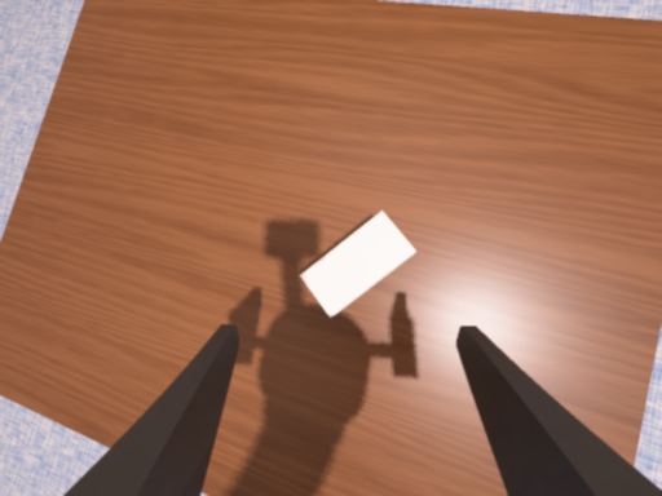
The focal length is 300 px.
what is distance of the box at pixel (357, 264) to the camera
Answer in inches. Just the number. 7
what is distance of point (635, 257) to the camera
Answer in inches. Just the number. 7
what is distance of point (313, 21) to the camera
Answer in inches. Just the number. 10
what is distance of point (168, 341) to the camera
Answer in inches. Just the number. 9
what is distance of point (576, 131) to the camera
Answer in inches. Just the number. 8
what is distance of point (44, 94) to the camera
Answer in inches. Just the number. 12
